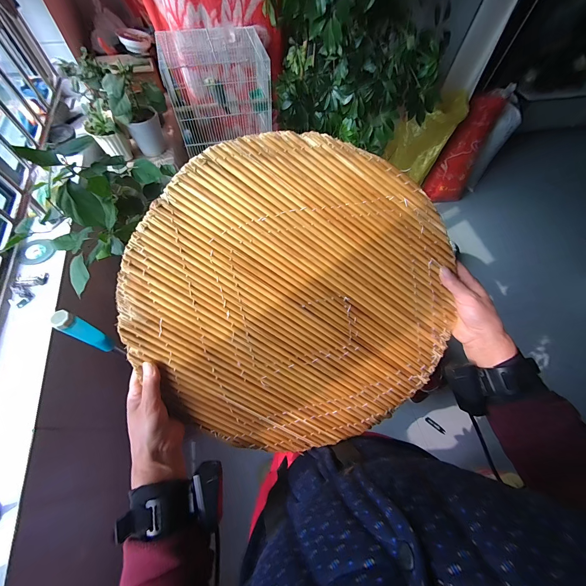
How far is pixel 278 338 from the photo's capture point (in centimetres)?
37.6

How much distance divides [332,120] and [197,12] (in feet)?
2.414

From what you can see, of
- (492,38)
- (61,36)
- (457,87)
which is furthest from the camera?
(457,87)

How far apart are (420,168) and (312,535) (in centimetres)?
193.5

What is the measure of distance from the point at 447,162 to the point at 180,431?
88.66 inches

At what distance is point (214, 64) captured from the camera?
1321 mm

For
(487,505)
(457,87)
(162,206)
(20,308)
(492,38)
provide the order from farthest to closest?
(457,87), (492,38), (20,308), (162,206), (487,505)

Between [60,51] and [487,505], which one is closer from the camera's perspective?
[487,505]

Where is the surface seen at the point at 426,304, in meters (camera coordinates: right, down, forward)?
(0.197, 0.017, 0.391)

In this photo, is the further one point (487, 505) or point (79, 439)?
point (79, 439)

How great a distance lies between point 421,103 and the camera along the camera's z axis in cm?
109.9

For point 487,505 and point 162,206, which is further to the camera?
point 162,206

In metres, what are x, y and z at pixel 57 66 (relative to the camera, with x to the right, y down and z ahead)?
(-1.074, -1.034, 1.210)

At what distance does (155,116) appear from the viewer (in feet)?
3.878

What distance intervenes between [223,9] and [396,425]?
2.094m

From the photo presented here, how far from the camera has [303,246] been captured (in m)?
0.362

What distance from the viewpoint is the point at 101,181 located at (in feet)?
2.091

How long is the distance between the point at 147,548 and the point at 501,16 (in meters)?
2.175

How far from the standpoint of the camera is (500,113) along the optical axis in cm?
169.1

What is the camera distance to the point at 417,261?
1.242 ft

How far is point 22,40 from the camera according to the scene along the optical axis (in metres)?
1.051

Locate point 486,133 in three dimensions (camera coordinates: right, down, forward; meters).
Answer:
(1.279, -1.056, 1.757)

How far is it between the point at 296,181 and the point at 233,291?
16.9cm
